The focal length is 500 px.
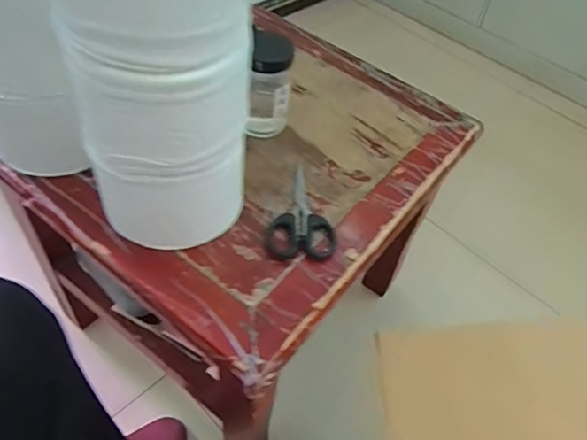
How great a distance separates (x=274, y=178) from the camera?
0.535 metres

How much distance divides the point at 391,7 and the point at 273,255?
1242mm

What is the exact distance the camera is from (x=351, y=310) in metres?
0.886

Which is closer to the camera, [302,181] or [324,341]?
[302,181]

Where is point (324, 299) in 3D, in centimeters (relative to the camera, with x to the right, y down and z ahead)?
(2.8, 7.2, 44.5)

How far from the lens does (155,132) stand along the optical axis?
0.364m

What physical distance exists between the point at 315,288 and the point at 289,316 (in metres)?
0.040

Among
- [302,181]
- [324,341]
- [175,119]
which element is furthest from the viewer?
[324,341]

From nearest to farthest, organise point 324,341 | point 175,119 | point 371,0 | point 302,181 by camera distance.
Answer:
point 175,119 < point 302,181 < point 324,341 < point 371,0

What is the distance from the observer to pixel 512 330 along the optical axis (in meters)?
0.484

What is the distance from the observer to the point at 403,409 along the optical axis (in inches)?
19.27

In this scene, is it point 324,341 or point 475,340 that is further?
point 324,341

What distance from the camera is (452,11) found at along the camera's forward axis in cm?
137.9

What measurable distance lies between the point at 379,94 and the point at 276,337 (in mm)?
360

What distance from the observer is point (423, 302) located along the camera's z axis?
0.928 metres

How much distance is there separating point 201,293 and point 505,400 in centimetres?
30.9

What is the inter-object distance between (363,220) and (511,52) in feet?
3.516

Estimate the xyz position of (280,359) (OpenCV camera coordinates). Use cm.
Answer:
(-1.1, 11.5, 40.8)

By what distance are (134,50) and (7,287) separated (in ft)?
0.688

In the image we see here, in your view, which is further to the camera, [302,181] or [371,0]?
[371,0]

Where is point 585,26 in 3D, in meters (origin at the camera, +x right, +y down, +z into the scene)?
(0.703, -0.466, 1.188)

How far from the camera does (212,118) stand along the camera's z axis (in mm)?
365

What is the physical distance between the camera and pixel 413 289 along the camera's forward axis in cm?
92.2
